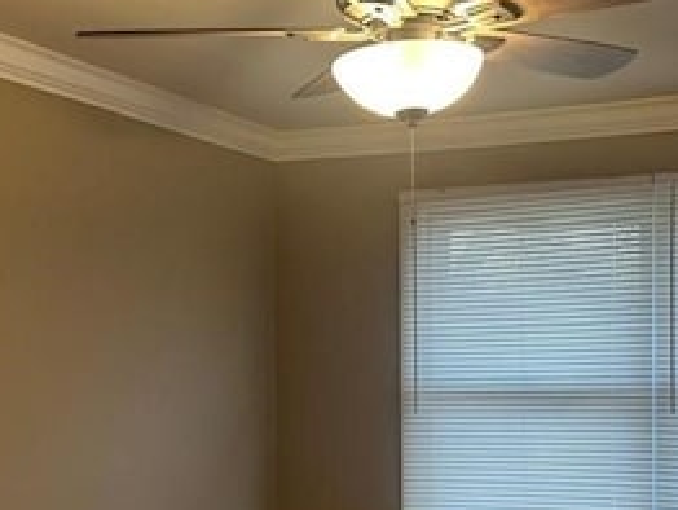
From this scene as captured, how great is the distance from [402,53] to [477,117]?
195 centimetres

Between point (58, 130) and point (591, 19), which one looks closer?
point (591, 19)

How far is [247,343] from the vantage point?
4035mm

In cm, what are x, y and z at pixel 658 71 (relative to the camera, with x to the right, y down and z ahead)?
(91, -52, 323)

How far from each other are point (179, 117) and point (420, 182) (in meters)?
0.86

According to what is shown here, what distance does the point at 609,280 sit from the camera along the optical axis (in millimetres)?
3638

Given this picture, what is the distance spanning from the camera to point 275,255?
4.22 m

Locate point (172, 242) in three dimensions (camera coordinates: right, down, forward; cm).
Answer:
(-52, -3, 368)

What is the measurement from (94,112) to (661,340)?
1.86 metres

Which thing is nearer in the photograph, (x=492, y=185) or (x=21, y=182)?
(x=21, y=182)

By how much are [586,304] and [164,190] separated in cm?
140

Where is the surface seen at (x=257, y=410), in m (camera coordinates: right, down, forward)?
(-0.29, 0.56, 4.07)

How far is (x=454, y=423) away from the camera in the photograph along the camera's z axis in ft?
12.7

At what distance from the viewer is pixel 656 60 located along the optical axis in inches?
123

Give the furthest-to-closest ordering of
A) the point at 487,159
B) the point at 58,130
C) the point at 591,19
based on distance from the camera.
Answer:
the point at 487,159
the point at 58,130
the point at 591,19

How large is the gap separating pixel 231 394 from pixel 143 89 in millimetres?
1081

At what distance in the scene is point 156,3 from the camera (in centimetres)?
269

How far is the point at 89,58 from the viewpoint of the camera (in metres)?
3.23

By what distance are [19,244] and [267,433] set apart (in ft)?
4.39

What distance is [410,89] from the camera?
1.96 meters

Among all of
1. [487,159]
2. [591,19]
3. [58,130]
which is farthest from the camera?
[487,159]

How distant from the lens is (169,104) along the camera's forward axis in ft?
11.9

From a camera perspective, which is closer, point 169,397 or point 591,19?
point 591,19
